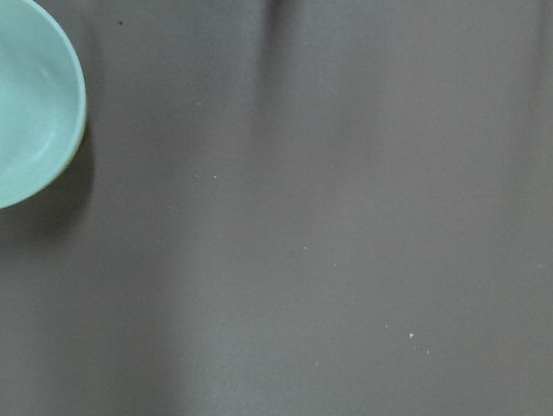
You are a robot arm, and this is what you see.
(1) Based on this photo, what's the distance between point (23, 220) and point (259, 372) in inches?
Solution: approx 7.8 inches
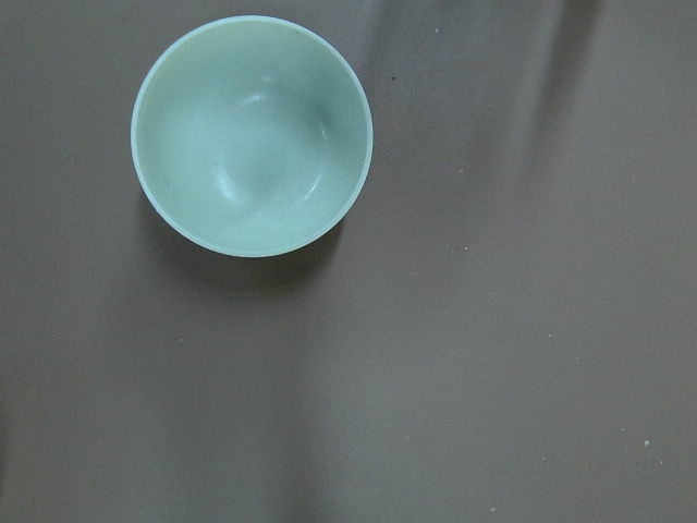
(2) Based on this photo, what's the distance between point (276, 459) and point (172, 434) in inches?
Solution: approx 2.8 inches
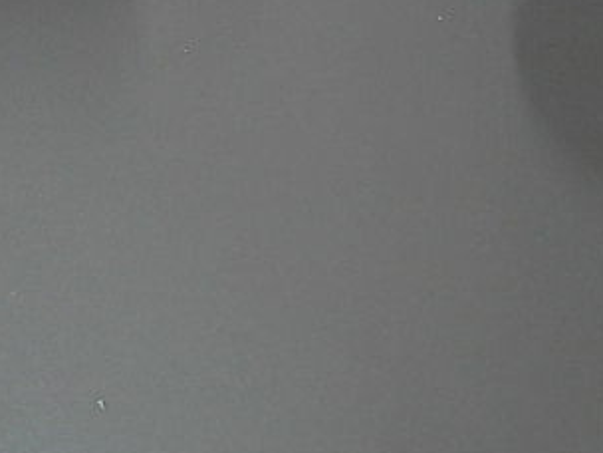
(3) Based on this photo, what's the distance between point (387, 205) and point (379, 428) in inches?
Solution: approx 3.4 inches
